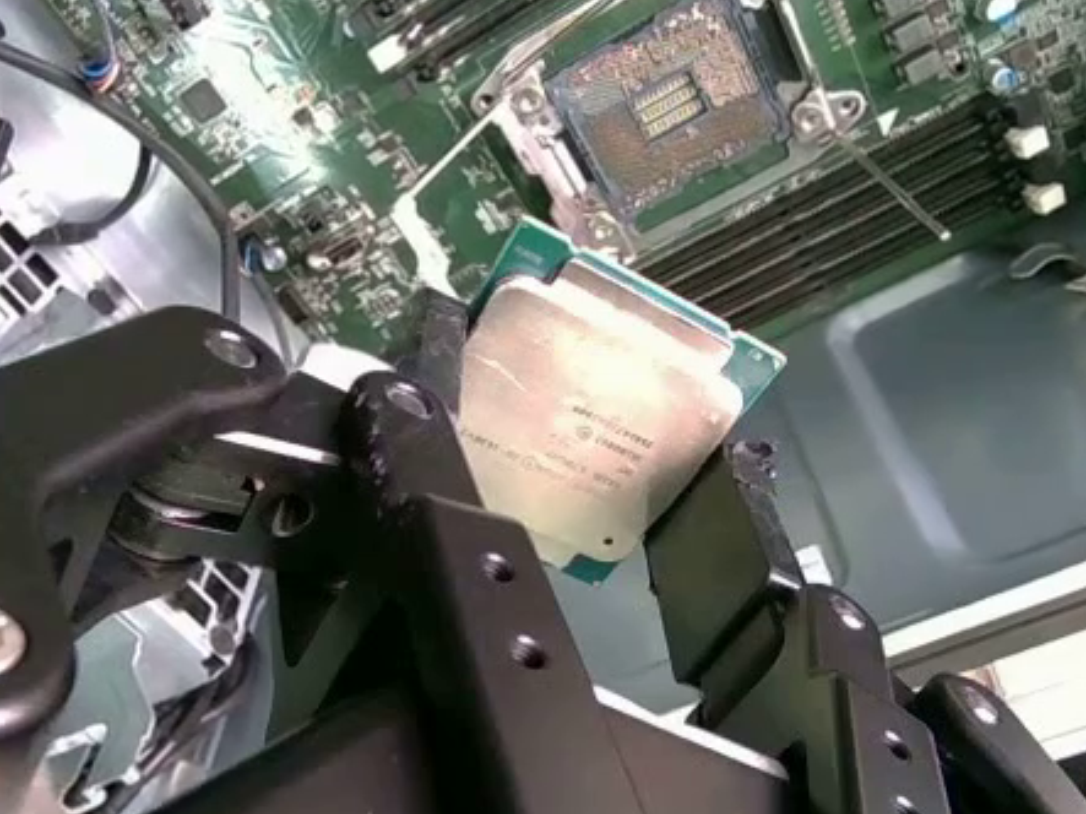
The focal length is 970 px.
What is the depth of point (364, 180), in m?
0.31
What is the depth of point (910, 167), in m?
0.30
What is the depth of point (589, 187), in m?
0.30
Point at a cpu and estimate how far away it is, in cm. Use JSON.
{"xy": [604, 413], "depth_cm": 14.6}
